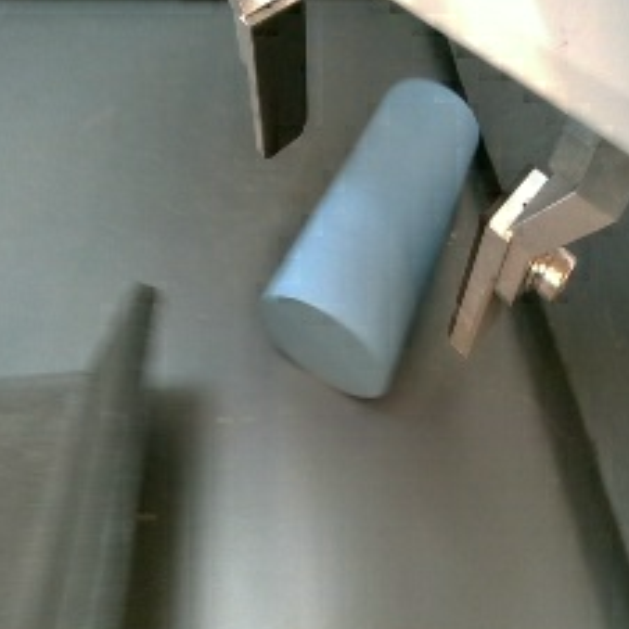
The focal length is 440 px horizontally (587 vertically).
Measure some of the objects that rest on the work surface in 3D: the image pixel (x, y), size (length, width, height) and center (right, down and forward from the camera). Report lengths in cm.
- blue cylinder: [343, 299], [9.6, 4.1, 2.9], [2.6, -2.5, 15.6] cm

